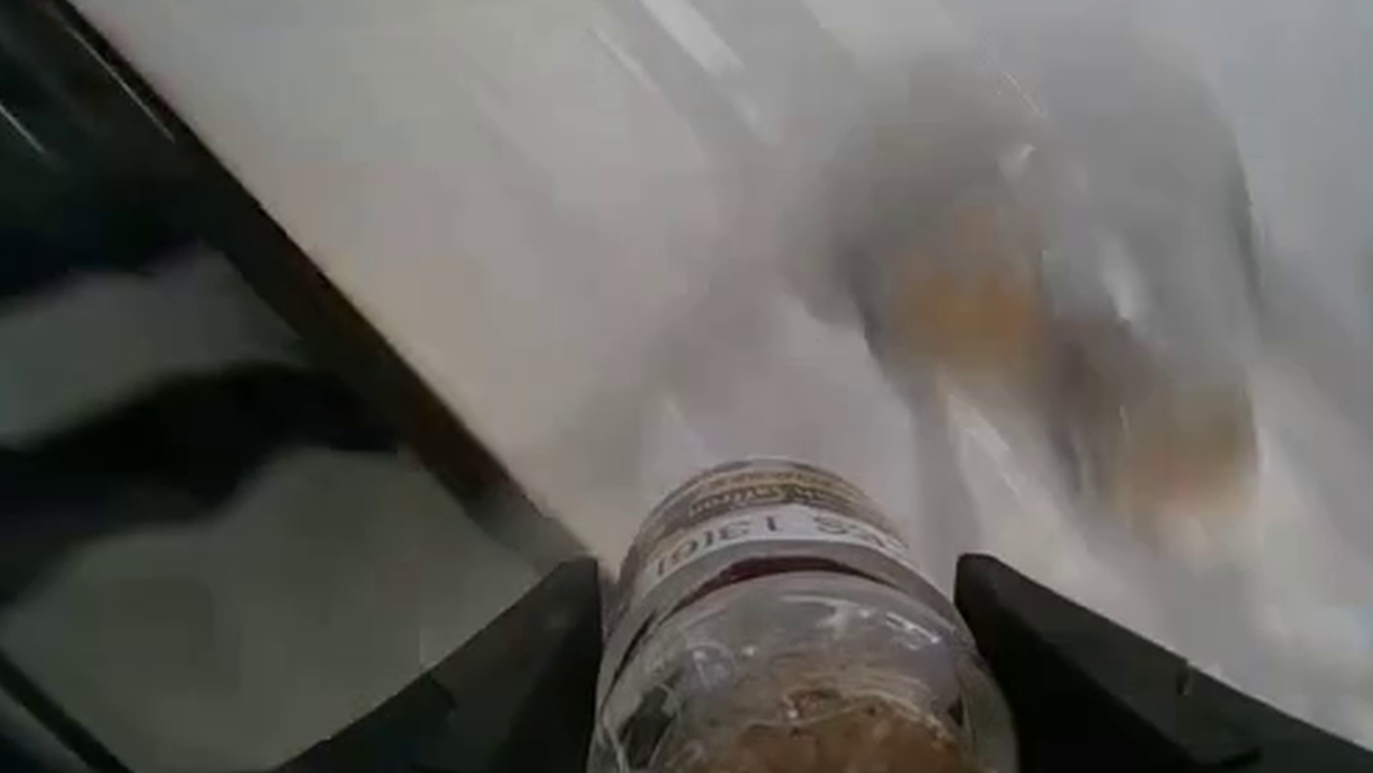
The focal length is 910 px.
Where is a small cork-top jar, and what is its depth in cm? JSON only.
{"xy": [804, 718], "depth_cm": 7.5}
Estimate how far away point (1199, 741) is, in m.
0.06
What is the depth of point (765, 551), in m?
0.09
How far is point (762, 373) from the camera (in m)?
0.27
